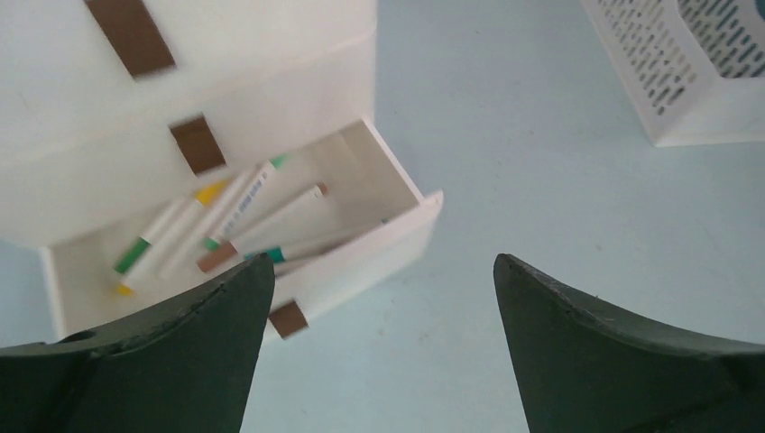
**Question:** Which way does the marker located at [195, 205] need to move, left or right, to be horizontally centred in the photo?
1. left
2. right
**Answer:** 2

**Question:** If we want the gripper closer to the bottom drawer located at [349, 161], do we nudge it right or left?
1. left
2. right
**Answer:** 1

